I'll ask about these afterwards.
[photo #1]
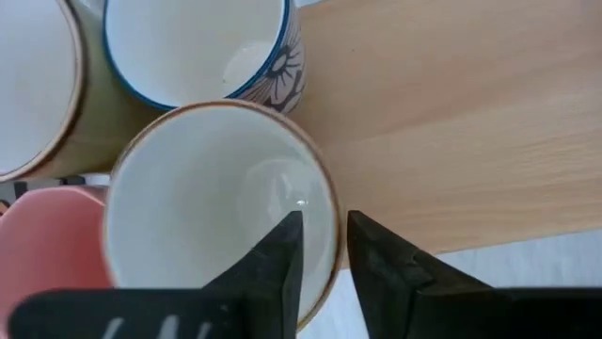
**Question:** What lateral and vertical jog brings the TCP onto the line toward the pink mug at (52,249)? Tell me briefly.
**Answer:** Move the gripper 0.148 metres left and 0.041 metres down.

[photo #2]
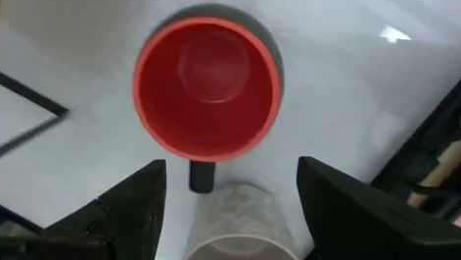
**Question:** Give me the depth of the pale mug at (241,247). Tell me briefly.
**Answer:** Roughly 0.309 metres.

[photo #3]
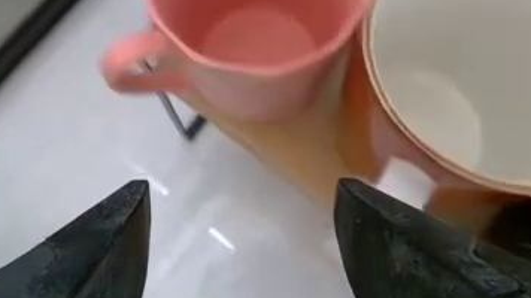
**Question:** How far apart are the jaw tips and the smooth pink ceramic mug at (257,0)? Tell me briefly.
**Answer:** I'd put it at 0.170 metres.

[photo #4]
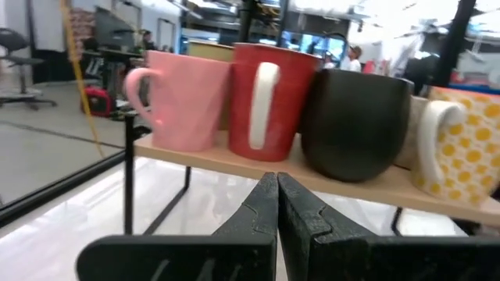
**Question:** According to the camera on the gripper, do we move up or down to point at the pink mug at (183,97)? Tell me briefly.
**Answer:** Move up in the image.

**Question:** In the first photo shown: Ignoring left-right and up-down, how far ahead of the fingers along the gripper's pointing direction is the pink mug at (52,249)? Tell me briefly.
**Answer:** Close to 0.044 metres.

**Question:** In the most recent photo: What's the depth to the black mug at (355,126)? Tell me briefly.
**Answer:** 0.235 metres from the camera.

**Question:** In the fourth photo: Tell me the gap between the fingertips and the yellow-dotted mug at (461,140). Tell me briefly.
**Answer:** About 0.229 metres straight-line.

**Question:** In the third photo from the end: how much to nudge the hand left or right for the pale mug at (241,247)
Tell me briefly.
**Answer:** 0.031 metres right, approximately.

